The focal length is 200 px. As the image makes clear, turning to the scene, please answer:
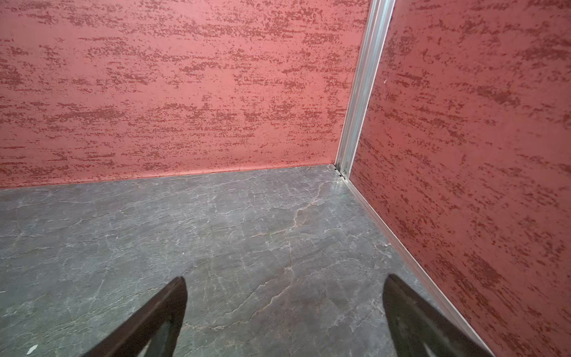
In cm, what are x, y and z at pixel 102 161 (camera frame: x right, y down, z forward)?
(-37.7, -2.3, 42.1)

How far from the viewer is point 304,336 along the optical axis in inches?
8.68

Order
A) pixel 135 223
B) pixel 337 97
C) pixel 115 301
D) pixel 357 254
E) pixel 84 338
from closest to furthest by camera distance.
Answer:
pixel 84 338 < pixel 115 301 < pixel 357 254 < pixel 135 223 < pixel 337 97

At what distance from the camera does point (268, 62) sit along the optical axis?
0.396 m

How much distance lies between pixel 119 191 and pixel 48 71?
21.0 centimetres

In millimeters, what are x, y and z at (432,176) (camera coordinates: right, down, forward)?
(241, 5, 321)

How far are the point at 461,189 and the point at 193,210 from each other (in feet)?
1.383

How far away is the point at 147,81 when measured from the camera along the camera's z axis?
14.34 inches

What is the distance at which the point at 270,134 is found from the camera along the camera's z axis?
47.6 centimetres

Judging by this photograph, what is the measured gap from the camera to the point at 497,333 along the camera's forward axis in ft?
0.824

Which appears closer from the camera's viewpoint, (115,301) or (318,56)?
(115,301)

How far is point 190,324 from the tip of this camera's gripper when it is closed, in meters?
0.196

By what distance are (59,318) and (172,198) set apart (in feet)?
0.649

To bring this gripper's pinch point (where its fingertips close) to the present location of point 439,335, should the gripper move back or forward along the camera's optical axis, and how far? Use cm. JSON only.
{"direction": "back", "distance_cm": 3.3}

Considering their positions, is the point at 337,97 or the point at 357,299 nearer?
the point at 357,299

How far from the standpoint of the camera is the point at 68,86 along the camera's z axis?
1.123 ft

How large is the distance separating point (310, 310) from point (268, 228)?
133 mm

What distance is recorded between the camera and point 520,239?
8.86 inches

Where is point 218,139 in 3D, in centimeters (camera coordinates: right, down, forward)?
(-14.2, -7.0, 45.2)

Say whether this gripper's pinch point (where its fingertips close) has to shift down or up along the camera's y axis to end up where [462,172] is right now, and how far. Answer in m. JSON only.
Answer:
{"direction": "up", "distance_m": 0.051}

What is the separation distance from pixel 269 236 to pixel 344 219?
140mm

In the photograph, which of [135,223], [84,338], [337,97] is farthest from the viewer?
[337,97]

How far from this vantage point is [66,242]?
295 millimetres

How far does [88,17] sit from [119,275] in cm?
36.0

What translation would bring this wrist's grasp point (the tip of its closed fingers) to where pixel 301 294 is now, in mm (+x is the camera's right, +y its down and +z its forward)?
(25, 94, 161)

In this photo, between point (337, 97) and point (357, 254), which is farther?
point (337, 97)

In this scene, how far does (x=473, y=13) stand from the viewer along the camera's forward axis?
25.3 cm
